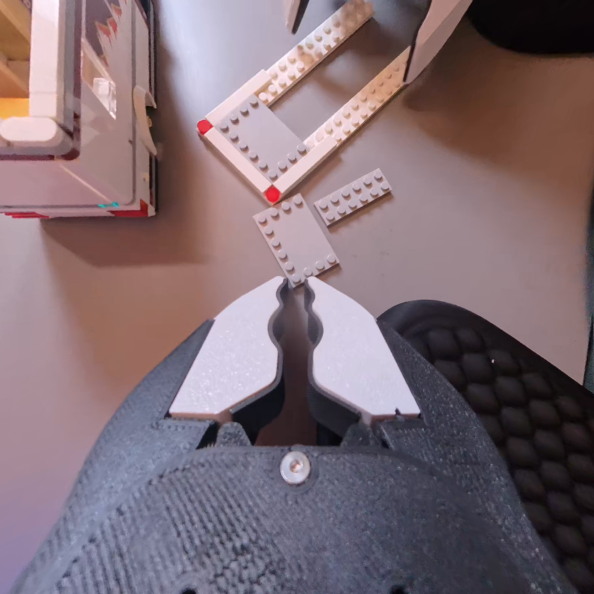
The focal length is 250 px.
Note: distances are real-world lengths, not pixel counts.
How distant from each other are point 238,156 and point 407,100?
0.120 metres

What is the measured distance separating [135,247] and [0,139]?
0.069 metres

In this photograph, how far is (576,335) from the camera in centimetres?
15.9

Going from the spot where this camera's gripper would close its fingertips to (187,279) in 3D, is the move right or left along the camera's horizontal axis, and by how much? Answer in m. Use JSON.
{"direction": "left", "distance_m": 0.062}

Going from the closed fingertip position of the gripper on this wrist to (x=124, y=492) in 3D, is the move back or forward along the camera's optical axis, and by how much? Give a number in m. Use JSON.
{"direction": "back", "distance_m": 0.095}

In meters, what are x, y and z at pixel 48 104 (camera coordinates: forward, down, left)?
(0.078, -0.060, 0.078)

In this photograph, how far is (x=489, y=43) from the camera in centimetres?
17.5

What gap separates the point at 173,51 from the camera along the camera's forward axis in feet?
0.506

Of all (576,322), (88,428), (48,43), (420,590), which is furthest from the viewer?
(576,322)

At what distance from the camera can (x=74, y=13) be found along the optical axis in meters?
0.088

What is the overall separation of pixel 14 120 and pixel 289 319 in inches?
4.99

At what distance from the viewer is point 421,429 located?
61mm

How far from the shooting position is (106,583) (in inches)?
1.45

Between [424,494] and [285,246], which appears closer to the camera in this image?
[424,494]

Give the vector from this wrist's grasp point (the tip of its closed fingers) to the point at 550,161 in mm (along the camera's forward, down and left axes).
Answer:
(26, -84, -173)

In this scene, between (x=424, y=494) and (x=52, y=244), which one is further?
(x=52, y=244)

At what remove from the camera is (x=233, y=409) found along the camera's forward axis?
64mm

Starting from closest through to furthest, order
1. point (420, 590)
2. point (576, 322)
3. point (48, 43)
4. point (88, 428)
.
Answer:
point (420, 590) → point (48, 43) → point (88, 428) → point (576, 322)

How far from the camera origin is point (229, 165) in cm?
15.1

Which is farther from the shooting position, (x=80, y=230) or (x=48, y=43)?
(x=80, y=230)

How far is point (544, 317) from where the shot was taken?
0.159 meters

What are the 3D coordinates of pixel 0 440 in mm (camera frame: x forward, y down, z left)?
(126, 72, 150)

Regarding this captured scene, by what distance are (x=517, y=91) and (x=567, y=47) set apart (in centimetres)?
4.7

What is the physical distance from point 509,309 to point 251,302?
16.2 centimetres

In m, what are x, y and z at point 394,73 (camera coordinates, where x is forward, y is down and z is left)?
(0.163, -0.147, -0.064)

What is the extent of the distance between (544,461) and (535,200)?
0.518ft

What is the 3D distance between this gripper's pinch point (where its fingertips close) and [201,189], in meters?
0.079
